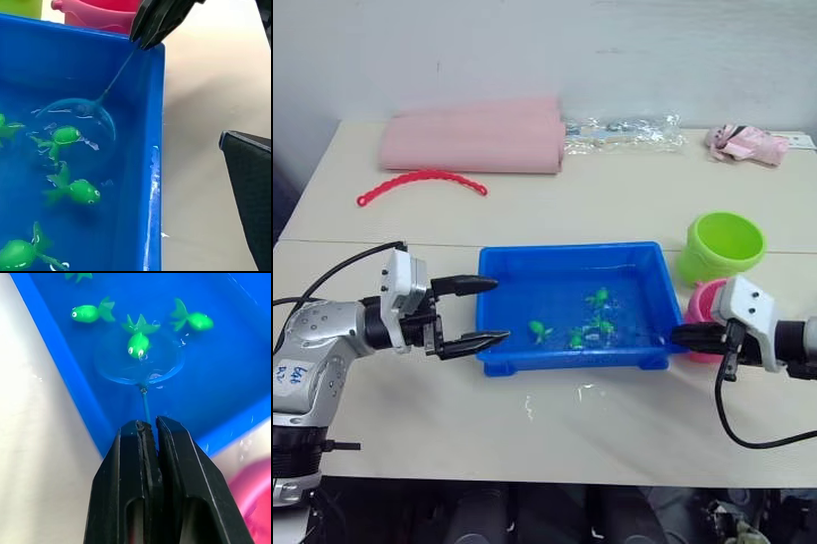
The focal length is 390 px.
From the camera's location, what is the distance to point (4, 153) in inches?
10.97

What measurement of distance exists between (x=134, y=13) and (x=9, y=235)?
20.7 centimetres

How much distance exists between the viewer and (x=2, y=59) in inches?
13.26

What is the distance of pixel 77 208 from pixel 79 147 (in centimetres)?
6.0

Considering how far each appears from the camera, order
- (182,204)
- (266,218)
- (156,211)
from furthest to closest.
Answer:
(182,204) > (156,211) > (266,218)

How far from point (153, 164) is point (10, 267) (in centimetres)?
9.4

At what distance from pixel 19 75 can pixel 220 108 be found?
0.205 m

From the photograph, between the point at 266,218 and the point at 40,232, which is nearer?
the point at 266,218

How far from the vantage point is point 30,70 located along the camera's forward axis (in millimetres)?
340

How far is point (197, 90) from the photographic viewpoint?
1.427 ft

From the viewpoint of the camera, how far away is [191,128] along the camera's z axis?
373mm

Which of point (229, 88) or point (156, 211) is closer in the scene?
point (156, 211)

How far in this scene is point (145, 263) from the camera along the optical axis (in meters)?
0.168

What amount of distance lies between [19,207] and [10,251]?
40mm

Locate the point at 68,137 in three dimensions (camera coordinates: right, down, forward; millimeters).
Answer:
(-52, 2, 295)

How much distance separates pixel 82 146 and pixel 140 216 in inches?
4.76

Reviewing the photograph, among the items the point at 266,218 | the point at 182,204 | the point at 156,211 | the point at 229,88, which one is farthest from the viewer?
the point at 229,88

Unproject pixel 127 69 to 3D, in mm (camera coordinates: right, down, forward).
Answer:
(-8, -55, 326)

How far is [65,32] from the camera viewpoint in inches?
12.49

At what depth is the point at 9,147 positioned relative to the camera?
0.285 metres

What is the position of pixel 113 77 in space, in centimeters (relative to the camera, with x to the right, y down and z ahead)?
(-1.9, -4.9, 33.2)

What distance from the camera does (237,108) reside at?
0.419m
